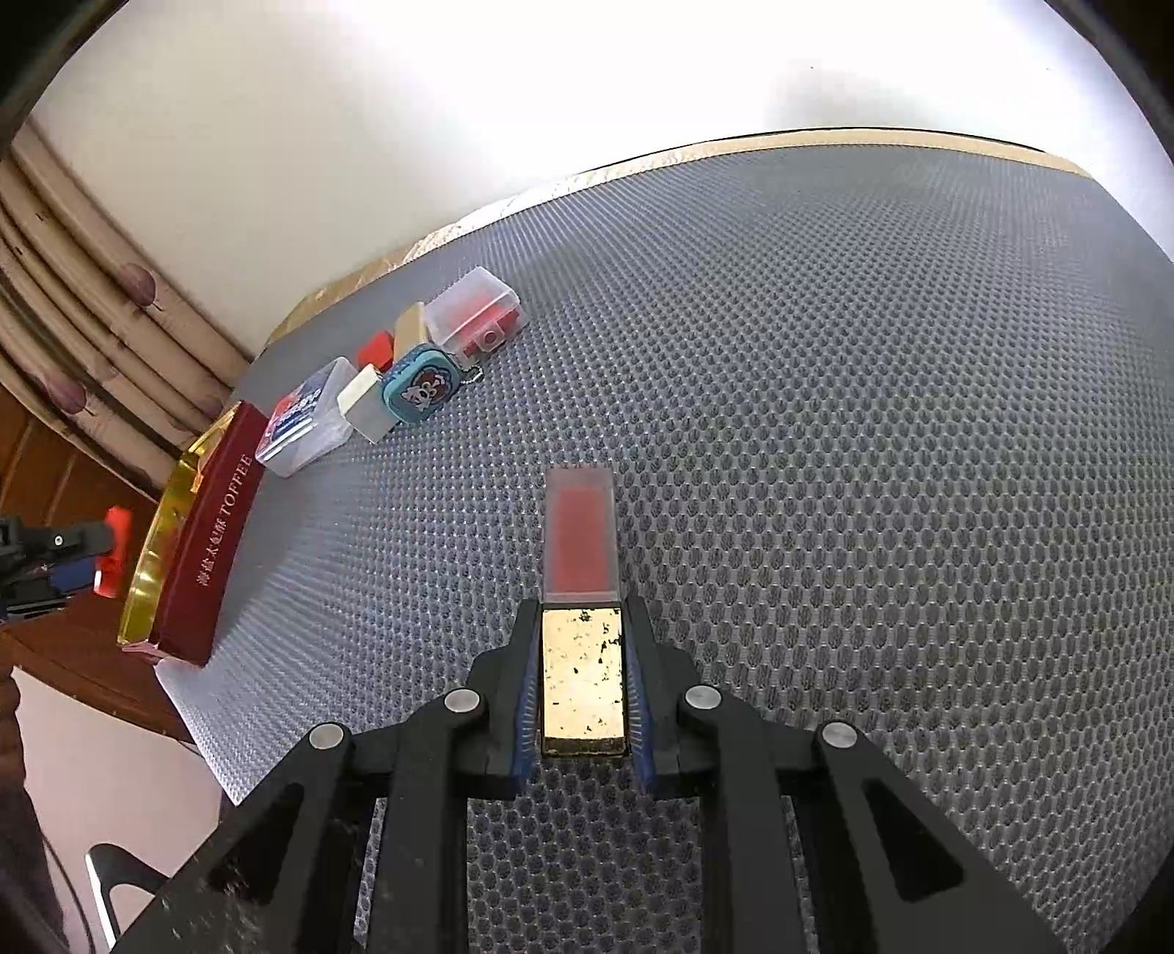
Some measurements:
If a ripple spread out evenly in all directions from the camera, which object would it pass first, the red block at (x=376, y=347) or the red core?
[A] the red block
[B] the red core
Answer: B
Is the x-value of the white block at (x=364, y=401) larger than that of the red core in the image?
[A] no
[B] yes
Answer: A
Is it untrue that the red core is not left of the red block at (x=376, y=347)?
[A] yes
[B] no
Answer: B
